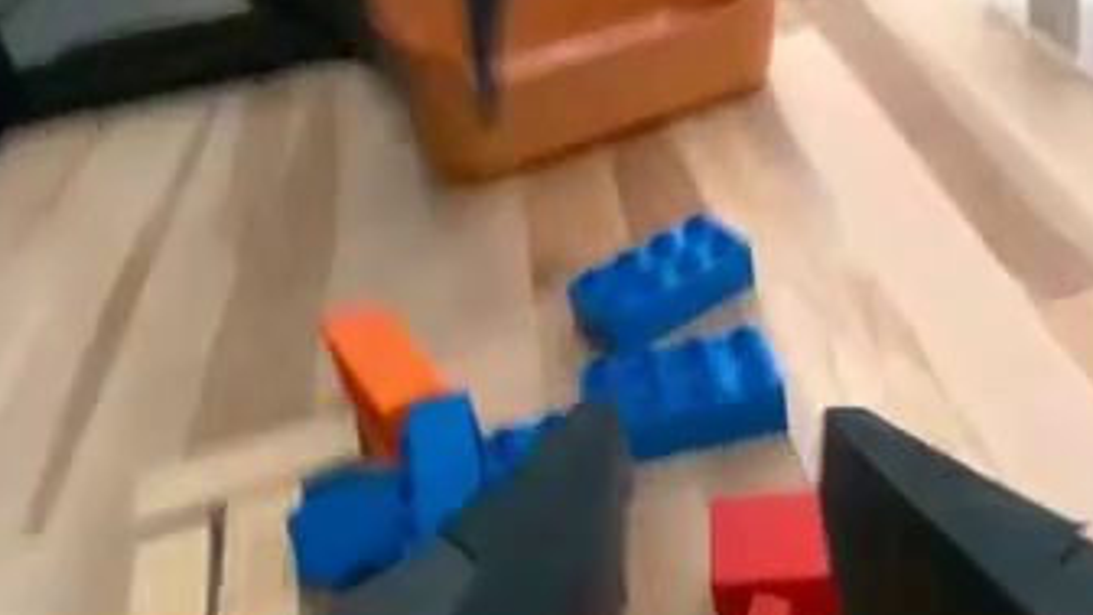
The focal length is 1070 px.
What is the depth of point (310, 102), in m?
0.631
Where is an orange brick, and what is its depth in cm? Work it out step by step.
Pixel: (391, 375)
Edge pixels: (345, 388), (428, 359)
Size in pixels = √((428 - 345)² + (388 - 359)²) = 88 px
Real size ≈ 2.9 cm
Depth = focal length · real size / size in pixels = 1070 · 2.9 / 88 = 35.3 cm
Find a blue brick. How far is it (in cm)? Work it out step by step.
Pixel: (658, 287)
Edge pixels: (577, 328), (742, 242)
Size in pixels = √((742 - 577)² + (328 - 242)²) = 186 px
Real size ≈ 6.9 cm
Depth = focal length · real size / size in pixels = 1070 · 6.9 / 186 = 39.7 cm
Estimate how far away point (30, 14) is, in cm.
79.2
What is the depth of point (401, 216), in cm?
50.0
